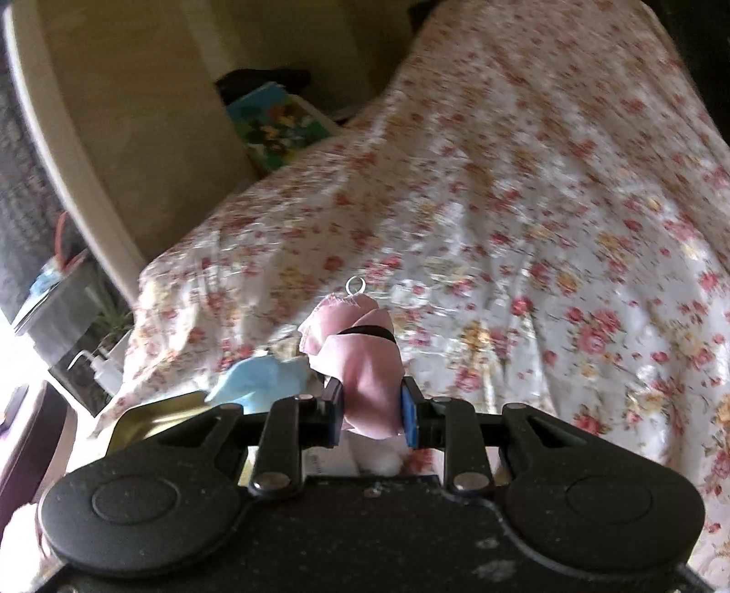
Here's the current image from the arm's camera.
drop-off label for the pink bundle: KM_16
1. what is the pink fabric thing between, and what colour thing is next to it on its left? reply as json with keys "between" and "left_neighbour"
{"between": "the gripper's jaws", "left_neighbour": "light blue"}
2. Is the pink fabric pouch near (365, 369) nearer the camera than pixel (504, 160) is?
Yep.
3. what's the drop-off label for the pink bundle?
the drop-off label for the pink bundle is KM_16.
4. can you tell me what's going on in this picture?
a black gripper has a bundle of pink fabric between its jaws, with a big flowery cloth draped behind it and a few household things off to the left.
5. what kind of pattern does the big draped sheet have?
red, pink and yellow flowers
